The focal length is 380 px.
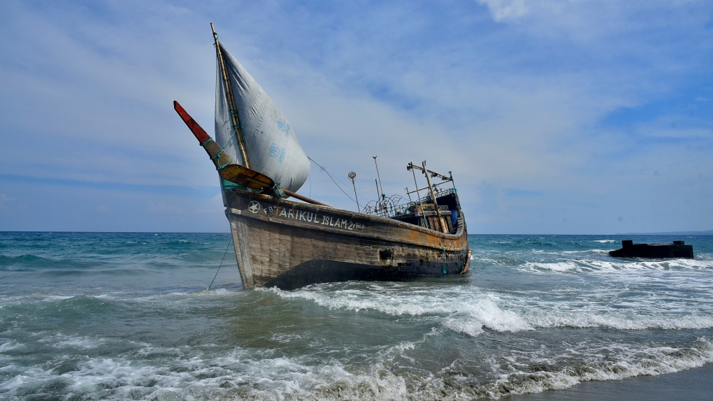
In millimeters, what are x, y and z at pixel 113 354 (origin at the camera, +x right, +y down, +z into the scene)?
(-3092, 1962, 4852)

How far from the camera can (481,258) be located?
2512 centimetres

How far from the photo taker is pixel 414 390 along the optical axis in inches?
153

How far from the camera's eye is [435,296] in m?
8.91

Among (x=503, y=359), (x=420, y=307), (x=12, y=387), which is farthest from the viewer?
(x=420, y=307)

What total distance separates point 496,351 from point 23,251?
114 feet

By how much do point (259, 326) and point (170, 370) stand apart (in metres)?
1.92

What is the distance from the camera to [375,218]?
391 inches

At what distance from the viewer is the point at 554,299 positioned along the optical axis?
9227 millimetres

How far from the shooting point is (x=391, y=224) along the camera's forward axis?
10180 mm

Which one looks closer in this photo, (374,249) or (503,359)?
(503,359)

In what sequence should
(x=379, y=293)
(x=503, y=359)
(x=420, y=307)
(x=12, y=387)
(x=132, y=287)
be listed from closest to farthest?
1. (x=12, y=387)
2. (x=503, y=359)
3. (x=420, y=307)
4. (x=379, y=293)
5. (x=132, y=287)

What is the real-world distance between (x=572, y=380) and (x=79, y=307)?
8574 mm

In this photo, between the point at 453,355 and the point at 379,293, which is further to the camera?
the point at 379,293

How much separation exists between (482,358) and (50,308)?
7.97 meters

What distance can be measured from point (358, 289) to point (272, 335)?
4034 millimetres

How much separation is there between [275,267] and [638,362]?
280 inches

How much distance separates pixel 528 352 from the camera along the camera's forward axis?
514cm

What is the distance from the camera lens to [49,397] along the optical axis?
365 cm

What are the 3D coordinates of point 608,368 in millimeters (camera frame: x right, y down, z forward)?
(3017, 2013, 4562)

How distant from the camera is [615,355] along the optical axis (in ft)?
16.5

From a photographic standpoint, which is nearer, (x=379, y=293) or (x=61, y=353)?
(x=61, y=353)

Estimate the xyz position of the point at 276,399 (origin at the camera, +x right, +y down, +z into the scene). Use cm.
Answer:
(-77, 190, 365)
